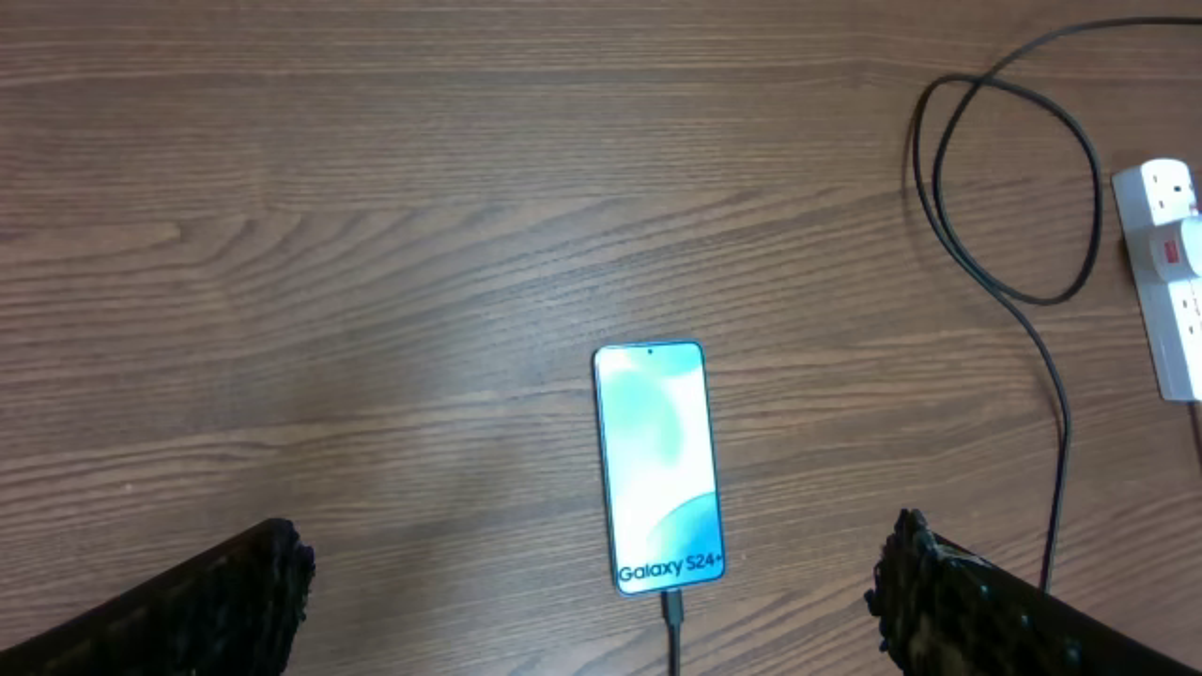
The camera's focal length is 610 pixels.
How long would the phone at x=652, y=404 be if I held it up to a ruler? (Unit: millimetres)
156 mm.
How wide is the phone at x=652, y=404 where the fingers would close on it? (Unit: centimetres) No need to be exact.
8 cm.
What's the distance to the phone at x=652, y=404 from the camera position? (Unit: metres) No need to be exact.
0.40 m.
